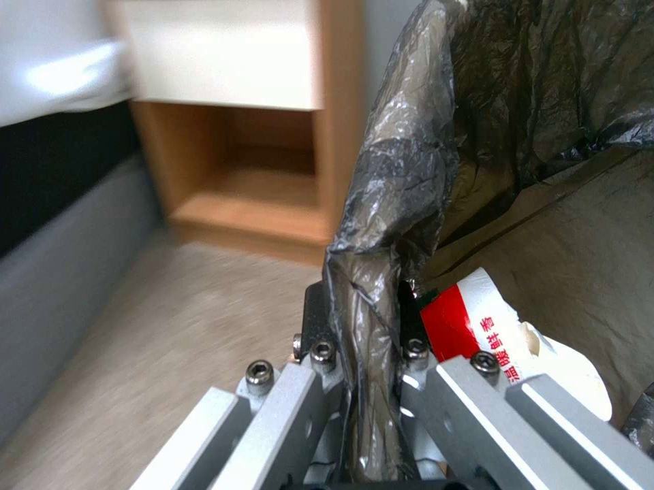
| the surface at (271, 331) vs the surface at (143, 459) farther | surface at (271, 331) |
| camera-to-surface at (199, 372) distance (centimetres) | 54 |
| sensor-to-surface at (419, 140) distance (centimetres) | 12 |
| camera proximity the surface at (221, 300) vs the surface at (438, 68) | surface at (438, 68) |
| the surface at (429, 38) distance from viewpoint (centimetres) | 13 |
